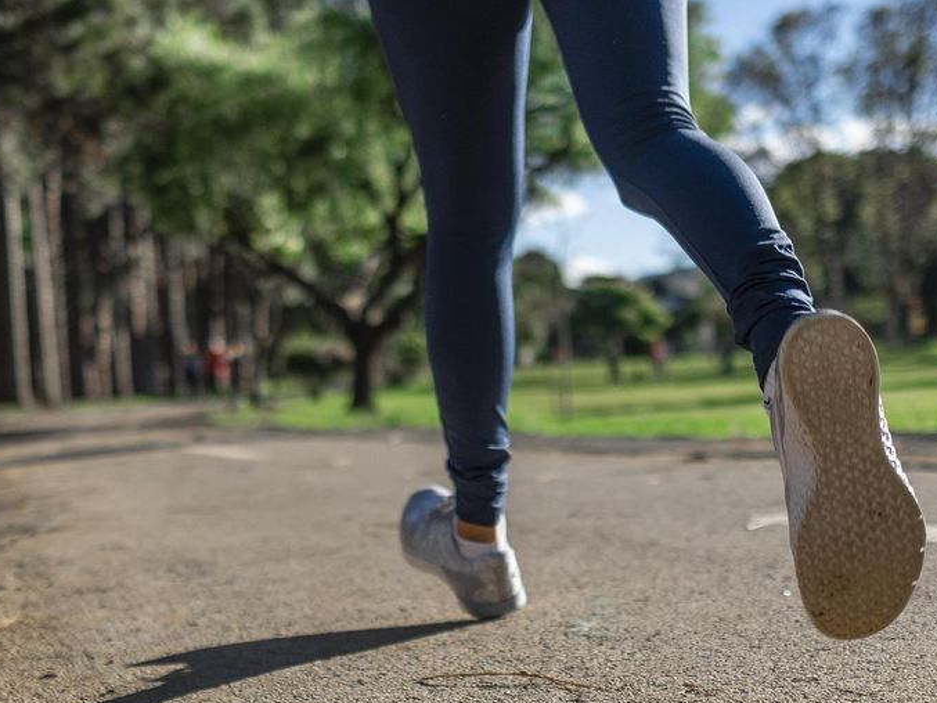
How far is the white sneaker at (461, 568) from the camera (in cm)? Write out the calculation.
Edges: (405, 502), (524, 605)
Physical size across the line of sight ≈ 31.6 cm
Size in the image = √((524 − 405)² + (605 − 502)²) = 157 px
Focal length ≈ 1290 px
Depth = focal length × physical size ÷ size in the image = 1290 × 31.6 ÷ 157 = 259.6 cm
